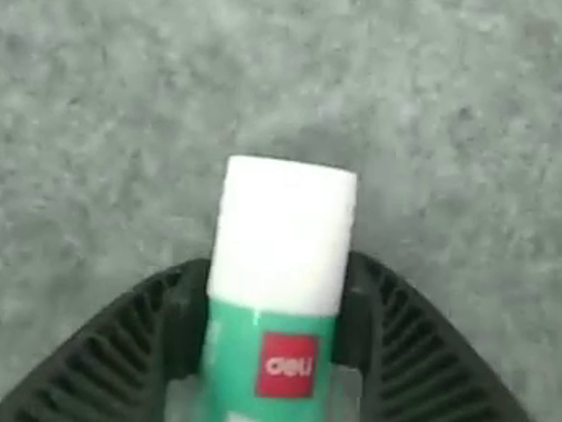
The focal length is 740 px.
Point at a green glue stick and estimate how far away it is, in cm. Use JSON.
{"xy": [285, 219], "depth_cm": 10.3}
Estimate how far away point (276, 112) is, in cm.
12.5
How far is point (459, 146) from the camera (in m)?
0.128
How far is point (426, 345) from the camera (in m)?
0.102
